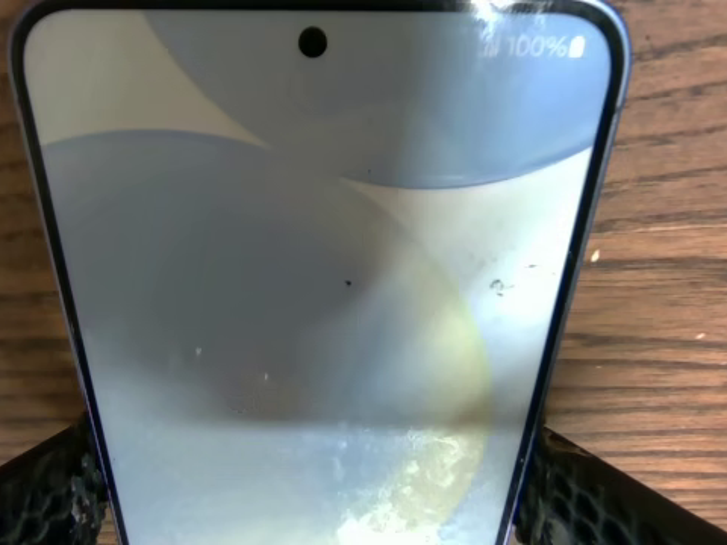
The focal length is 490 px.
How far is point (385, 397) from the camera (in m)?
0.082
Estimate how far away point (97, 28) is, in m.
0.061
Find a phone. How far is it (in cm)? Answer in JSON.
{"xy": [318, 164], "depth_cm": 6.7}
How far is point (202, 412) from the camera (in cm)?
8.4
